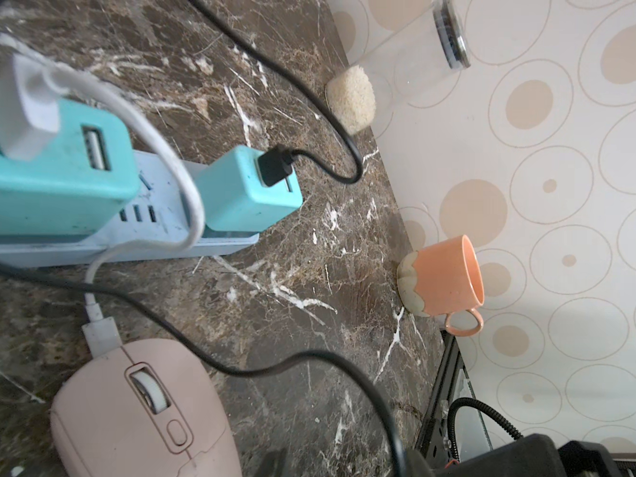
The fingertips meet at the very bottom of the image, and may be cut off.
Side of the pale-pink plastic mouse at <146, 438> with respect to the end effector: left or right?
[A] right
[B] left
[B] left
